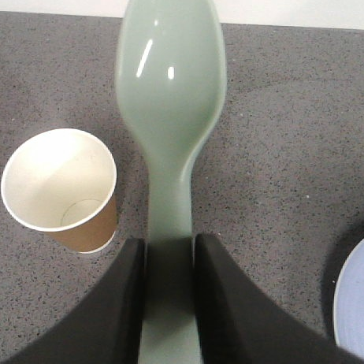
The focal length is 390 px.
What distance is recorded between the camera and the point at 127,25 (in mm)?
155

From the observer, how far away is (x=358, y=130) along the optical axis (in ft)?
1.57

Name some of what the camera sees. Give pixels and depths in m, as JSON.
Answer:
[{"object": "spoon", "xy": [170, 72], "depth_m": 0.155}]

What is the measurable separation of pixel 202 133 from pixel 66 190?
26.8 centimetres

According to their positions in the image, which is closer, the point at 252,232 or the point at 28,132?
the point at 252,232

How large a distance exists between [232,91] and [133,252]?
1.397 ft

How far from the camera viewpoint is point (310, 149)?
466 mm

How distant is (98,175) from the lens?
0.35 m

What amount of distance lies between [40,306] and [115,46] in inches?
13.49

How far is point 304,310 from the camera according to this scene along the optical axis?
0.39 m

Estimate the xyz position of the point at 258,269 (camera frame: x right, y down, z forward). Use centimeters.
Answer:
(7.7, 8.9, 40.1)

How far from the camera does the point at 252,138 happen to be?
0.47 metres

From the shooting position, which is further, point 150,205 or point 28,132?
point 28,132

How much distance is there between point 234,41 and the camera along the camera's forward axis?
0.54 meters

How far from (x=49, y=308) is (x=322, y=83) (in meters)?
0.42

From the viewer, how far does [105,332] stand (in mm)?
69

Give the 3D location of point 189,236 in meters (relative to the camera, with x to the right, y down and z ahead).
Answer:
(0.002, 0.016, 0.117)
